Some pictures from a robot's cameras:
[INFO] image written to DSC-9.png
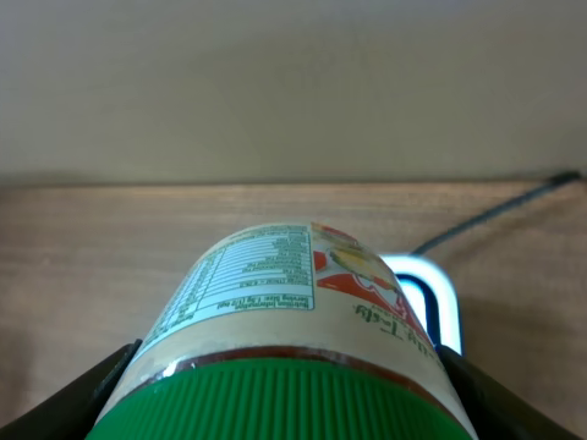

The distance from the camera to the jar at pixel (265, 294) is 8 centimeters.
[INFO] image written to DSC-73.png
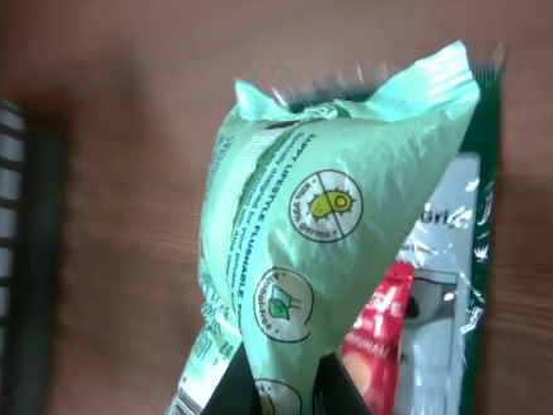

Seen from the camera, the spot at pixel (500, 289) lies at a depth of 16 centimeters.
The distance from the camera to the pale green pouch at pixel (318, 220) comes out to 8 centimeters.
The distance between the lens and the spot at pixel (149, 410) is 30 centimeters.
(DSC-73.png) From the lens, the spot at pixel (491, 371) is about 16 centimeters away.
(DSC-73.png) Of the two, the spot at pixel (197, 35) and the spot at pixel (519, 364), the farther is the spot at pixel (197, 35).
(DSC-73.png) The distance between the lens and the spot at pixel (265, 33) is 25 centimeters.
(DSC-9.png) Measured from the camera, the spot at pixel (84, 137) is 40 centimeters away.
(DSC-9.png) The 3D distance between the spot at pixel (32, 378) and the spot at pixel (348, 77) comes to 44 centimeters.
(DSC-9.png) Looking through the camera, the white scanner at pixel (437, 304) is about 18 centimeters away.
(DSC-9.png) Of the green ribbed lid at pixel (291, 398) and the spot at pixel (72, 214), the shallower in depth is the green ribbed lid at pixel (291, 398).
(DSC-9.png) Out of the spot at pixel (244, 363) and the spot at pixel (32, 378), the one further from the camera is the spot at pixel (32, 378).
